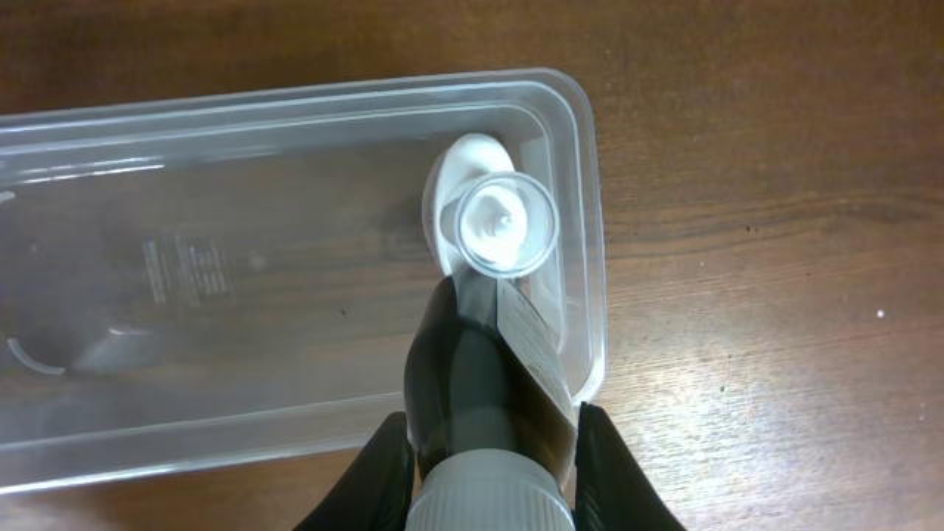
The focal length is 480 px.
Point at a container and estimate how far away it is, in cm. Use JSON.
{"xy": [221, 275], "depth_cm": 27.0}
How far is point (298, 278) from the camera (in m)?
0.27
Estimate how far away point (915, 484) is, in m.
0.34
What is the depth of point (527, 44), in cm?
26.5
